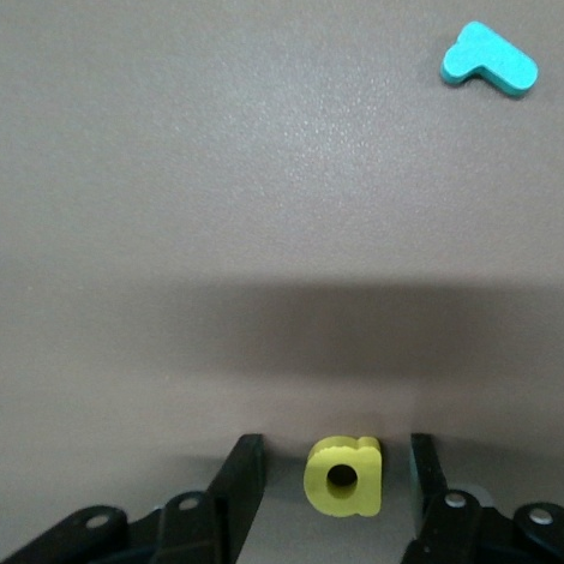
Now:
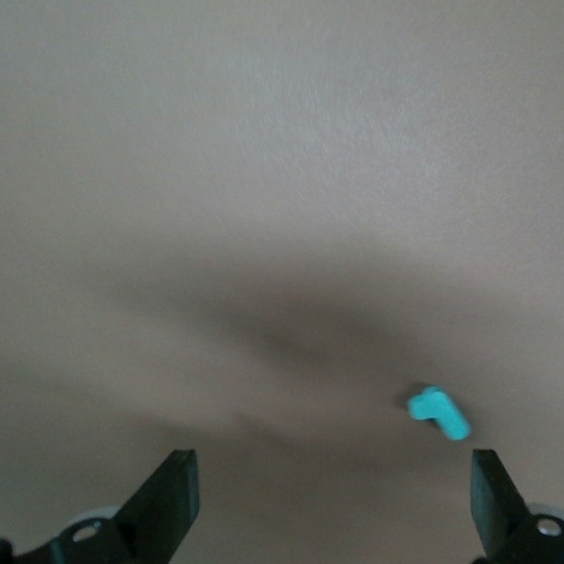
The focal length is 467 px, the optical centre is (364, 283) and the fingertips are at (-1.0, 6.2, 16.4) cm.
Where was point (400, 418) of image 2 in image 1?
[435, 100]
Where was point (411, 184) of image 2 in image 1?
out of view
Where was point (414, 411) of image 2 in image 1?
[450, 68]
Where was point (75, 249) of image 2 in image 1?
out of view
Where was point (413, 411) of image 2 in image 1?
[448, 69]
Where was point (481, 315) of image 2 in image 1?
out of view
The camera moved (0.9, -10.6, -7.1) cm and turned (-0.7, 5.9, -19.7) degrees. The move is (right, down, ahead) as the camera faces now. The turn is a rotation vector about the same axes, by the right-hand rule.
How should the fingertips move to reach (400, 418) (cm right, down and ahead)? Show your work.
Match in image 1: (435, 100)
Lens distortion: small
Corrected for the turn = (435, 100) rotated by (0.7, -5.9, 19.7) degrees = (445, 123)
Shift in y = 123 − 418 = -295 px
Pixels from centre = 123 − 283 = -160 px
Depth = (focal length × move down − pixels from centre × move ahead) ÷ shift = (467 × (-10.6) − (-160) × (-7.1)) ÷ (-295) = (-4950.2 − 1136) ÷ (-295) = -6086.2 ÷ (-295) = 20.6 cm
Right of the camera = (x − centre x) × depth ÷ focal length = (400 − 364) × 20.6 ÷ 467 = 1.6 cm
Down from the camera = (y − centre y) × depth ÷ focal length = (418 − 283) × 20.6 ÷ 467 = 6.0 cm
Offset = (right, down, depth) − fingertips = (1.6, 6.0, 20.6) − (-1.0, 6.2, 16.4) = (2.6, -0.2, 4.2) cm
Is that point where the fingertips would close? no
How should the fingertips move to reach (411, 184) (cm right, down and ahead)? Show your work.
Match in image 1: out of view, so can't triangulate
Depth by eye ≈ 19.1 cm
Right of the camera = (x − centre x) × depth ÷ focal length = (411 − 364) × 19.1 ÷ 467 = 1.9 cm
Down from the camera = (y − centre y) × depth ÷ focal length = (184 − 283) × 19.1 ÷ 467 = -4.0 cm
Offset = (right, down, depth) − fingertips = (1.9, -4.0, 19.1) − (-1.0, 6.2, 16.4) = (2.9, -10.2, 2.7) cm
Is that point where the fingertips would close? no
